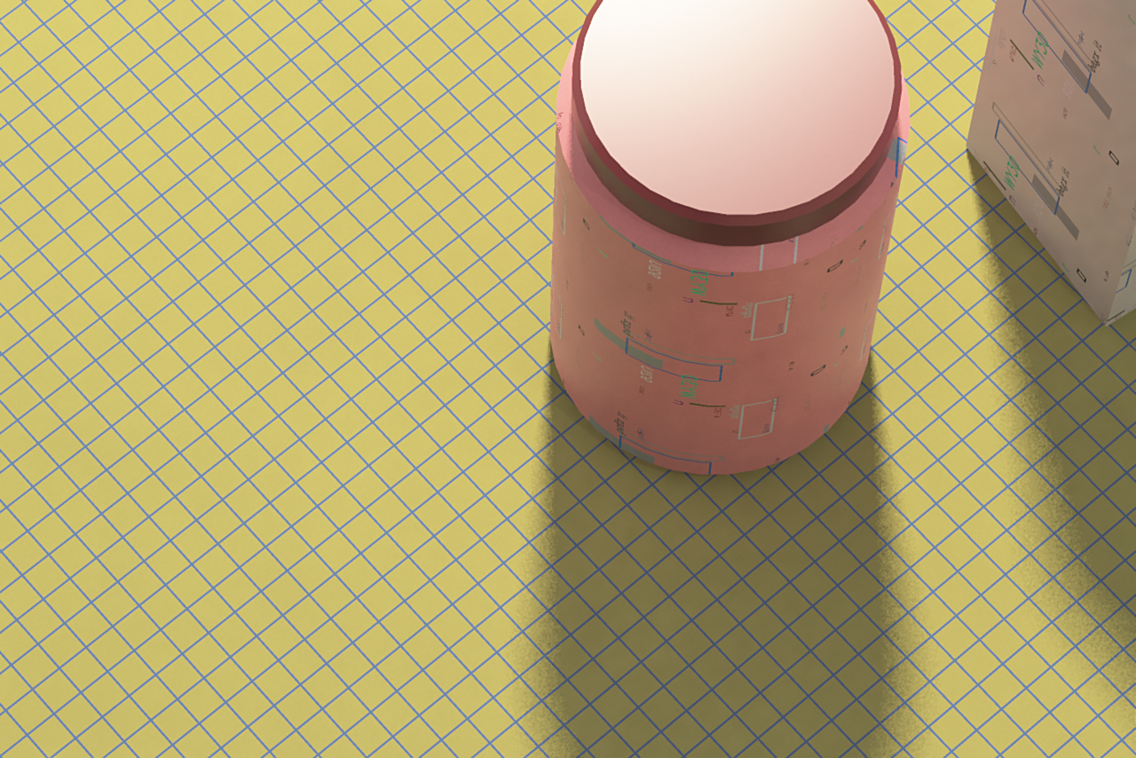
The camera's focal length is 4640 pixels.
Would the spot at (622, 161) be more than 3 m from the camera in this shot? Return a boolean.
False

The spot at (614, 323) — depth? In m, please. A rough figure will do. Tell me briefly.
The scene depth at the spot at (614, 323) is 1.15 m.

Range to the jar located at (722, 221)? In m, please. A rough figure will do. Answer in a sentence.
In this image, the depth of the jar located at (722, 221) is roughly 1.08 m.

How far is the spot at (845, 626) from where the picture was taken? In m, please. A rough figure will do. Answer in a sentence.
By my estimate, the spot at (845, 626) is 1.20 m from the camera.

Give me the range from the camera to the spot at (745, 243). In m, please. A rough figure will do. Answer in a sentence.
The spot at (745, 243) lies at roughly 1.09 m from the camera.

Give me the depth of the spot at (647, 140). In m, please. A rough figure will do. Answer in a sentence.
The distance from the camera to the spot at (647, 140) comes out to 1.09 m.

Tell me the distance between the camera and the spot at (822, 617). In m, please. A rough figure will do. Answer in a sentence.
By my estimate, the spot at (822, 617) is 1.20 m from the camera.

